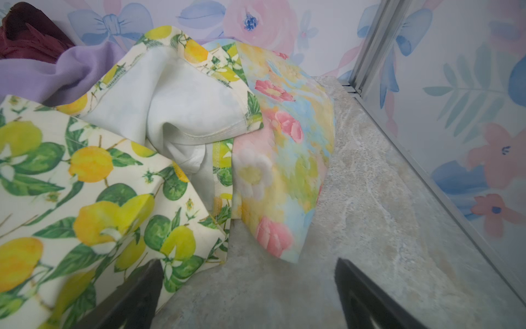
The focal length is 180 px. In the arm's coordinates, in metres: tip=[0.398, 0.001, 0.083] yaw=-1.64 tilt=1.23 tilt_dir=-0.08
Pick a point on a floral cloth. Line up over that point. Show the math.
Floral cloth: at (103, 207)
Spot straight below the gripper: (244, 297)
Gap right in the image ≈ -0.080 m
Gap up in the image ≈ 0.027 m
Image right, in the arm's axes = (cos(yaw), sin(yaw)) = (cos(-1.64), sin(-1.64)) = (-0.069, -0.998)
Image up, in the arm's axes = (-sin(yaw), cos(yaw)) = (0.998, -0.069)
Move = gap right · image right + gap up · image up = -0.080 · (-0.069, -0.998) + 0.027 · (0.998, -0.069) = (0.032, 0.078) m
New position = tip + move = (0.398, 0.001) + (0.032, 0.078) = (0.430, 0.079) m
Length of the move = √(0.032² + 0.078²) = 0.084 m
Already lined up (within 0.02 m)? 0.084 ≥ 0.02, so no
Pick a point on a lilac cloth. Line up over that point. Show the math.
Lilac cloth: at (48, 84)
Spot straight below the gripper: (244, 297)
Gap right in the image ≈ -0.179 m
Gap up in the image ≈ 0.136 m
Image right, in the arm's axes = (cos(yaw), sin(yaw)) = (cos(-1.64), sin(-1.64)) = (-0.069, -0.998)
Image up, in the arm's axes = (-sin(yaw), cos(yaw)) = (0.998, -0.069)
Move = gap right · image right + gap up · image up = -0.179 · (-0.069, -0.998) + 0.136 · (0.998, -0.069) = (0.148, 0.169) m
New position = tip + move = (0.398, 0.001) + (0.148, 0.169) = (0.546, 0.170) m
Length of the move = √(0.148² + 0.169²) = 0.225 m
Already lined up (within 0.02 m)? 0.225 ≥ 0.02, so no
